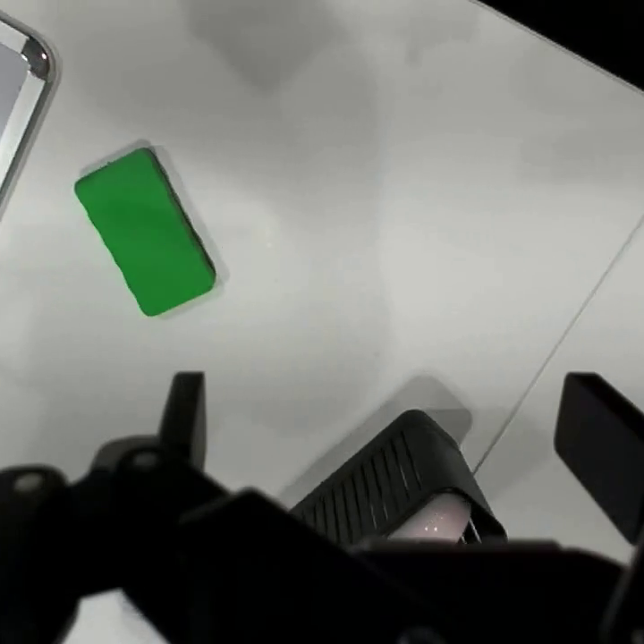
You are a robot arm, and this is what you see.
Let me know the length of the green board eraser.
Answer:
0.104m
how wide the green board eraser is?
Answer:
0.056m
